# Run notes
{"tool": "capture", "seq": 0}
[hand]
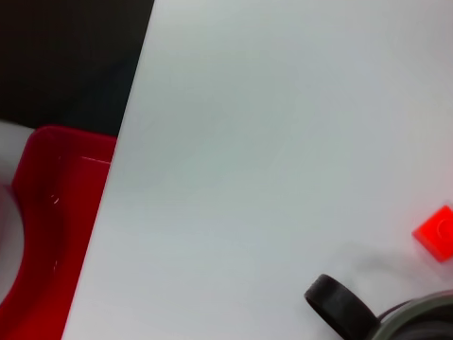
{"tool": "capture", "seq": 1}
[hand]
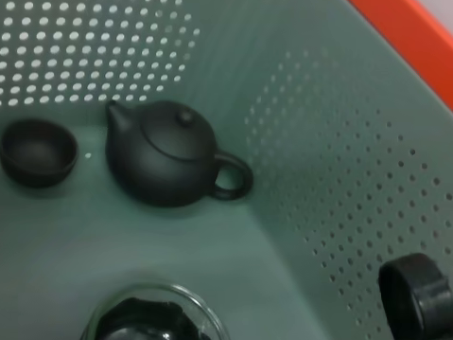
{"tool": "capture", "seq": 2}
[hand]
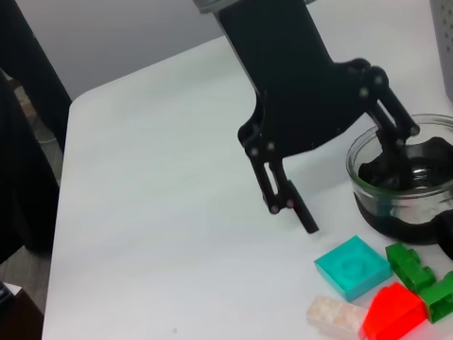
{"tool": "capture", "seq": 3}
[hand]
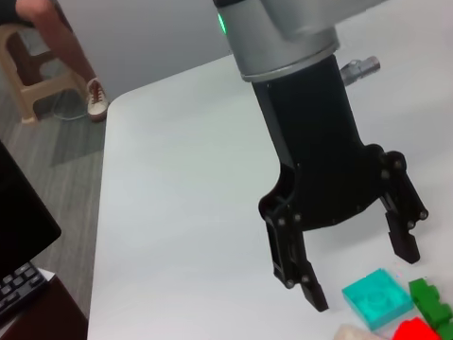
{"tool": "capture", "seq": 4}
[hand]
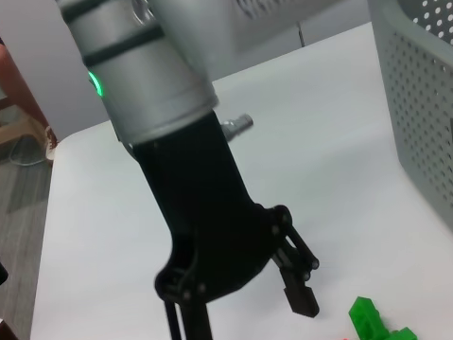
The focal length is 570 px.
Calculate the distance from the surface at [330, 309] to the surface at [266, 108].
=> About 292 millimeters
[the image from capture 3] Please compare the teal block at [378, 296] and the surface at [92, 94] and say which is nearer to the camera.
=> The teal block at [378, 296]
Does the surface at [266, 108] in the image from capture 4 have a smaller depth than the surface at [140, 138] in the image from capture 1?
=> Nope
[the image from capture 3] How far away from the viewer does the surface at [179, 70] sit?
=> About 820 millimeters
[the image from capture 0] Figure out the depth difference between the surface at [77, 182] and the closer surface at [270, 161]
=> About 550 millimeters
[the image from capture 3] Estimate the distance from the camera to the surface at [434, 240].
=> About 405 millimeters
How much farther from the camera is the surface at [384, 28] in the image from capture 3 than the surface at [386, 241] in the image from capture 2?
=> 286 millimeters
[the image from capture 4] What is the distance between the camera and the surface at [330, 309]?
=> About 395 millimeters
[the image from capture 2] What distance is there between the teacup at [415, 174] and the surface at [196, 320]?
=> About 164 millimeters
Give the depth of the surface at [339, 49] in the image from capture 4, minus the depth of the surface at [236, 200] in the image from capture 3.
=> 195 millimeters
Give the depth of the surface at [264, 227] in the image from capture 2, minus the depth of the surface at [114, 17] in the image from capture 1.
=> 55 millimeters
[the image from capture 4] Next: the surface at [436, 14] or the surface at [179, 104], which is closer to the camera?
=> The surface at [179, 104]
